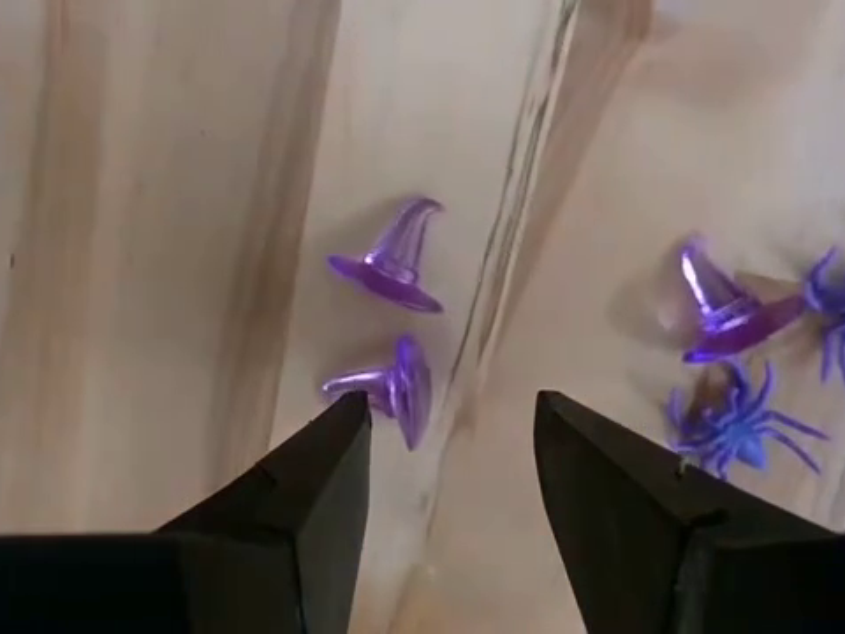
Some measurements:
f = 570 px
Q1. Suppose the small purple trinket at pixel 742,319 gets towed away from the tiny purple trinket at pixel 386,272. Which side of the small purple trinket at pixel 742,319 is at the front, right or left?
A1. Right.

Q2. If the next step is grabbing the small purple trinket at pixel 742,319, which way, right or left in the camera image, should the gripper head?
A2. Right.

